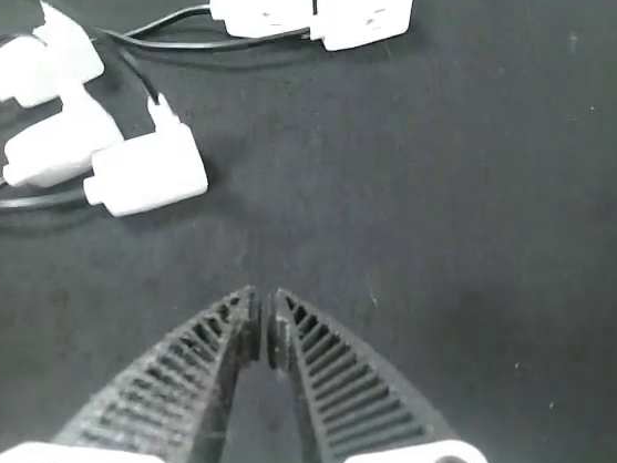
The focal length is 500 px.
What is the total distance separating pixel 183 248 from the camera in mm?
231

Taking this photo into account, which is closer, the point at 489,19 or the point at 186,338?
the point at 186,338

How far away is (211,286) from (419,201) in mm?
103

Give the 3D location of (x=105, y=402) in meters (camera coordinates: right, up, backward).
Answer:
(-0.035, -0.030, -0.087)

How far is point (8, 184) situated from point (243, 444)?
0.172m

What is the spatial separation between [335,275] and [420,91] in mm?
108

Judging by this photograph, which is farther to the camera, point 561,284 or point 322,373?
point 561,284

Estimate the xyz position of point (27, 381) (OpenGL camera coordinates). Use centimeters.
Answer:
(-11.9, -6.3, -21.1)

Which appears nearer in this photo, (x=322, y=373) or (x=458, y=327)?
(x=322, y=373)

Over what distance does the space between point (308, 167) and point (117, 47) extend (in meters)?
0.133

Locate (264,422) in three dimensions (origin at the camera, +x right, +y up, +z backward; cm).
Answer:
(-1.8, -7.6, -20.0)

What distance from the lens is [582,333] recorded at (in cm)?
20.9

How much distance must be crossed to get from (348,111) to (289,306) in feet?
0.515

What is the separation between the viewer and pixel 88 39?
0.880ft

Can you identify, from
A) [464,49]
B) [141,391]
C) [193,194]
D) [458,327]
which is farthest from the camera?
[464,49]

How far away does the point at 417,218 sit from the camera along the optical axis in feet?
0.760

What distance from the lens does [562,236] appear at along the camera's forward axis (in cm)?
22.6

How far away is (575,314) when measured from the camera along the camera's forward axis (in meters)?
0.212

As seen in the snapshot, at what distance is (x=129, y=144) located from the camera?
23.1 centimetres

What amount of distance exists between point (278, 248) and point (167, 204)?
5.9 centimetres

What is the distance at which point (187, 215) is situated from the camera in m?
0.237

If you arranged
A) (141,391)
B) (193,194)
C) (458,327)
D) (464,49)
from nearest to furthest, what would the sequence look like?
(141,391) → (458,327) → (193,194) → (464,49)

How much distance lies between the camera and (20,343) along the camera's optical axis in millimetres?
217
